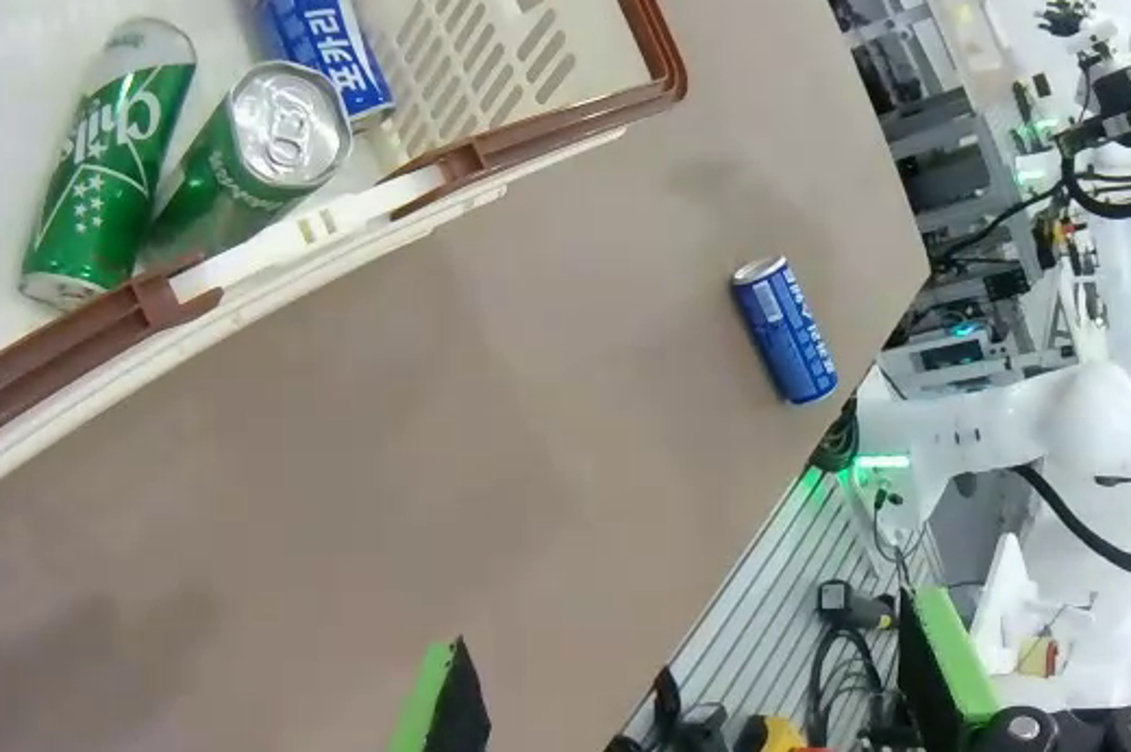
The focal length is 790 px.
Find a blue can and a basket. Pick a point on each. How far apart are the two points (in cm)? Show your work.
Blue can: at (786, 329), depth ≈ 69.4 cm
Basket: at (514, 35), depth ≈ 34.4 cm
Offset across the image ≈ 21.0 cm
Depth offset = 69.4 - 34.4 = 35.0 cm
Distance = √(offset across the image² + depth offset²) = √(21.0² + 35.0²) = 40.8 cm
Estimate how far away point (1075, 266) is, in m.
2.776
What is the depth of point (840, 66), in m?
1.004
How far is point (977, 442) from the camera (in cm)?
100.5
